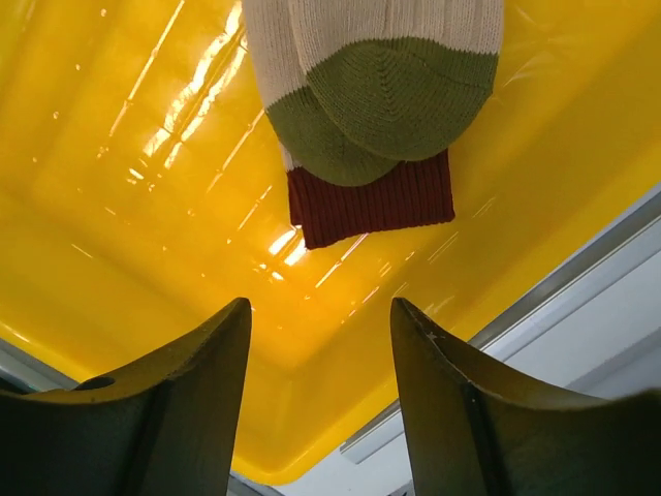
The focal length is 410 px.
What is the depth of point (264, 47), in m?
0.156
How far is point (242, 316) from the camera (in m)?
0.132
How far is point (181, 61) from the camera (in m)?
0.182
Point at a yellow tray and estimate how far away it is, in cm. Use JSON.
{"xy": [143, 190], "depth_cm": 21.0}
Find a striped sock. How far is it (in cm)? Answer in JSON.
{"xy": [400, 71], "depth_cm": 15.3}
